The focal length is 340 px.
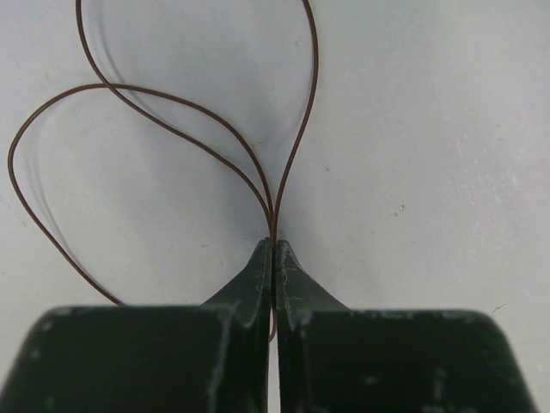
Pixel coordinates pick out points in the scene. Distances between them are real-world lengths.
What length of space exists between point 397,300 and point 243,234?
77 millimetres

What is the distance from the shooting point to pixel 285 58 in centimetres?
13.5

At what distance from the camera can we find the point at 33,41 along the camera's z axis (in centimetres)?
15.0

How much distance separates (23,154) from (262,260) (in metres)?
0.14

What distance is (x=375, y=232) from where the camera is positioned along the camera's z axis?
147 millimetres

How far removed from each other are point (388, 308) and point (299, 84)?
0.353ft

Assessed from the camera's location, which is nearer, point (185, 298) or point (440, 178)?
point (440, 178)

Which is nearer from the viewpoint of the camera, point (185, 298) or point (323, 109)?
point (323, 109)

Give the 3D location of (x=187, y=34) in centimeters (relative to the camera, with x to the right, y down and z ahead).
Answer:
(-3.8, -7.2, 13.9)

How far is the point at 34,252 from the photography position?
18.0 centimetres

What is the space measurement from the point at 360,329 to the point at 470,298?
141mm

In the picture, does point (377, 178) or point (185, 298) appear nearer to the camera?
point (377, 178)

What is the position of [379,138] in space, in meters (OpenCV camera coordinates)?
(0.041, -0.029, 0.137)

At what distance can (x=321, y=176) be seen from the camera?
0.14 meters

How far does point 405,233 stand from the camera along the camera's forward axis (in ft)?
0.48

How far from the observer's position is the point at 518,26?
0.12 metres

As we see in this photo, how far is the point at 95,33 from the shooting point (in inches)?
5.69
